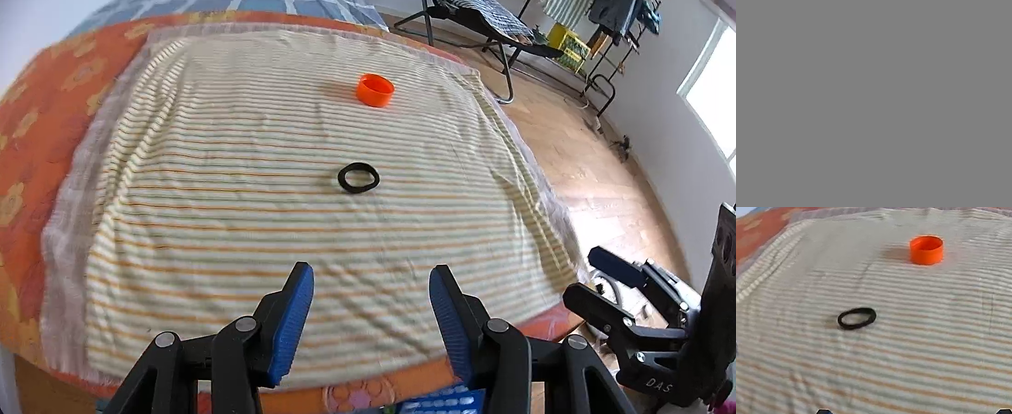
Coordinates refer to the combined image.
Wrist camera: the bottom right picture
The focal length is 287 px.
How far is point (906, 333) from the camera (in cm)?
29.4
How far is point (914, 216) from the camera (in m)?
0.49
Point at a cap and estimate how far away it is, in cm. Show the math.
Pixel: (926, 250)
Edges: (909, 250), (943, 250)
Apparent size = 943 − 909 = 34 px
True size ≈ 4.6 cm
Distance from the camera = focal length × true size / apparent size = 287 × 4.6 / 34 = 38.8 cm
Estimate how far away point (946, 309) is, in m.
0.32
